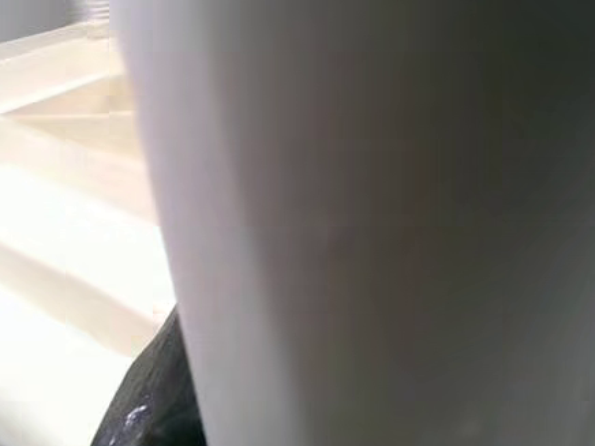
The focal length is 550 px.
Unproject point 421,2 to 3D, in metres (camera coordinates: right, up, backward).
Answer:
(0.010, 0.018, -0.043)

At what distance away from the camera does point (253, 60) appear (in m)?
0.050

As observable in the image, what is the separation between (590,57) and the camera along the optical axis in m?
0.044

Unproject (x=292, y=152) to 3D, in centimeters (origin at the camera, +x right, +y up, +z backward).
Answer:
(0.0, 0.7, -5.2)

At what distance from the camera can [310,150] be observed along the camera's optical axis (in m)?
0.051

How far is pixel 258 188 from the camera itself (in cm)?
5.5

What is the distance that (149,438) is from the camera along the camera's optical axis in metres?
0.060

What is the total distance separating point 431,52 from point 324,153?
13 mm

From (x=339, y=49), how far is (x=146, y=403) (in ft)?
0.144

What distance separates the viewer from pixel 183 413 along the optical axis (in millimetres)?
63

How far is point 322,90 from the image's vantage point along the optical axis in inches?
1.91

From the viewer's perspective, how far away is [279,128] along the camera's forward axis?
0.052m

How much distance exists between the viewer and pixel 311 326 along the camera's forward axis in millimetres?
57

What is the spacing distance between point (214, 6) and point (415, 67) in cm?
1.9

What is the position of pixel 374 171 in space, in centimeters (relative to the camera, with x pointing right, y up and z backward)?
(0.7, 0.5, -5.0)

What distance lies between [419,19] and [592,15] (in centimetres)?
1.4
